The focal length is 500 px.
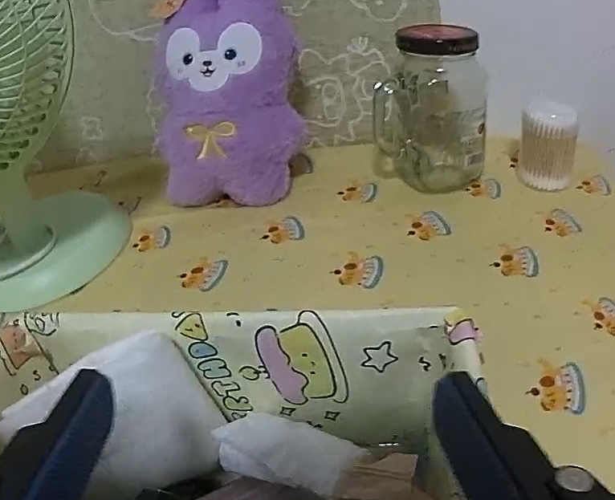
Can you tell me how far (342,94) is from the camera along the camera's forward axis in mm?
507

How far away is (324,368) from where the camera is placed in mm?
190

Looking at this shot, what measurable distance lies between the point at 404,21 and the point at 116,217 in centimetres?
34.3

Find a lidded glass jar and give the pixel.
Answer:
(437,107)

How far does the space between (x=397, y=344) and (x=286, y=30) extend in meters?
0.33

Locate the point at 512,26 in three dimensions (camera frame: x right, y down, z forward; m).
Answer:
(0.221, -0.234, 0.455)

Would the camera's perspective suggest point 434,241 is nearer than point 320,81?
Yes

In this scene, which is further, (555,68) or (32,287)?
(555,68)

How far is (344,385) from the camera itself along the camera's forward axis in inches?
7.61

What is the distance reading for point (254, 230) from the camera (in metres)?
0.41

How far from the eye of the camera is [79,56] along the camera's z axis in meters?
0.48

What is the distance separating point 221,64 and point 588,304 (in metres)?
0.35

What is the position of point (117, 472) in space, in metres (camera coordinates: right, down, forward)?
(-0.078, 0.093, 0.181)

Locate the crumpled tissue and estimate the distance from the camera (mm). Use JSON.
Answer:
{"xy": [289, 449], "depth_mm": 173}

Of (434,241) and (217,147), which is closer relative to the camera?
(434,241)

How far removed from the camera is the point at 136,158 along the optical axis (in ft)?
1.79

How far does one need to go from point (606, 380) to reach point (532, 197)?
8.36 inches

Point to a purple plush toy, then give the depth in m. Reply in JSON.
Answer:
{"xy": [225, 107], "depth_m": 0.406}

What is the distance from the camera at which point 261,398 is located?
20.2 centimetres

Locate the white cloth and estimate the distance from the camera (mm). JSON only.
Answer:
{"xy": [148, 396], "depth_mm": 176}

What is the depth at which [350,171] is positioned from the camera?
19.11 inches
